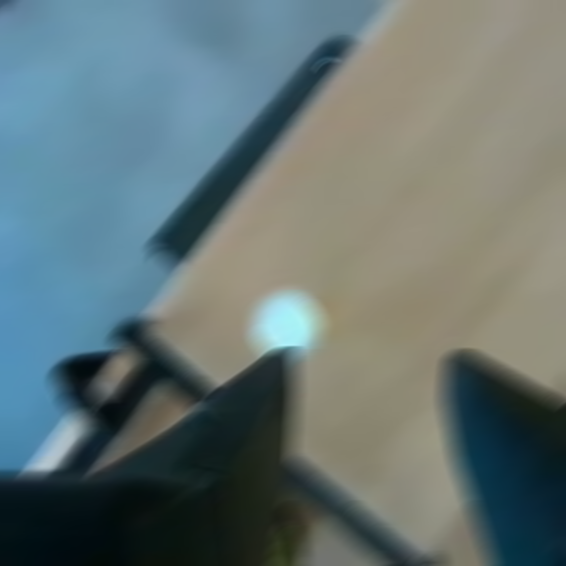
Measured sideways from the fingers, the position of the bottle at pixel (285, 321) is 3 cm to the left.
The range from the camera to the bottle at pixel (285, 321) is 22 cm.
